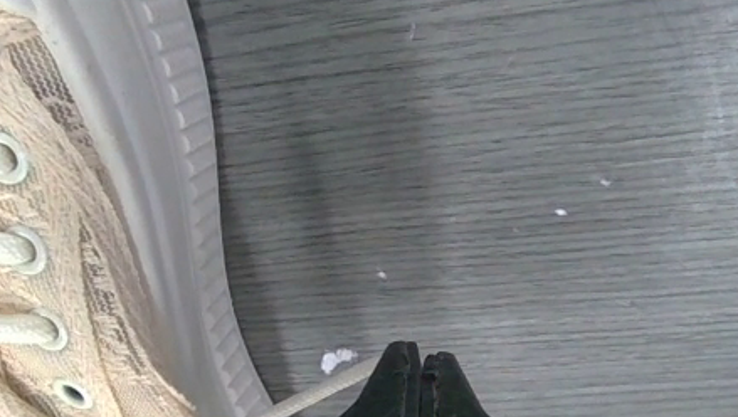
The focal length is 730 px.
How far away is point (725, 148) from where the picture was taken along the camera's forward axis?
154 millimetres

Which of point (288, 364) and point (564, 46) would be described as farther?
point (288, 364)

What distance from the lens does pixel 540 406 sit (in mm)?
181

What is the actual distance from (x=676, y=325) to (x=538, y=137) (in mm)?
58

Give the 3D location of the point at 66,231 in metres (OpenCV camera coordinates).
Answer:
(-0.051, 0.004, 0.130)

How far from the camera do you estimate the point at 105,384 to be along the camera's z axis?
0.438 ft

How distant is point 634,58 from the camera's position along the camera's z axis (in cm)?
15.2

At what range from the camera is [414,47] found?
16.0cm

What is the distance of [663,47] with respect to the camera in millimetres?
150

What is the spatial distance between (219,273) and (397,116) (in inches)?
2.18

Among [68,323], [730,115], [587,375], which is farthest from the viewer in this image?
[587,375]

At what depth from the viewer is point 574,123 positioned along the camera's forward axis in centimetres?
15.8

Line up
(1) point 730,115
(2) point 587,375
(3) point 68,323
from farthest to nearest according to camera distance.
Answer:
1. (2) point 587,375
2. (1) point 730,115
3. (3) point 68,323

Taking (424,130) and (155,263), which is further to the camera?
(424,130)

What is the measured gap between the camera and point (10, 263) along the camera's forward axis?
0.13 metres

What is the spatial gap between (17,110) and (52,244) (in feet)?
0.07

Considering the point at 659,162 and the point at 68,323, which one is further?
the point at 659,162

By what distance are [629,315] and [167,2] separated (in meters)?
0.12

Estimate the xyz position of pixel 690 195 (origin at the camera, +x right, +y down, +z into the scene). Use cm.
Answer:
(7.2, -0.3, 15.8)

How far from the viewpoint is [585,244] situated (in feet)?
0.55

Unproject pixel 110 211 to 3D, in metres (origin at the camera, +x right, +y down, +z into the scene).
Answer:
(-0.045, 0.001, 0.132)

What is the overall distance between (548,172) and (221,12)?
7.9 cm

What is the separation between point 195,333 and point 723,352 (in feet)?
0.41
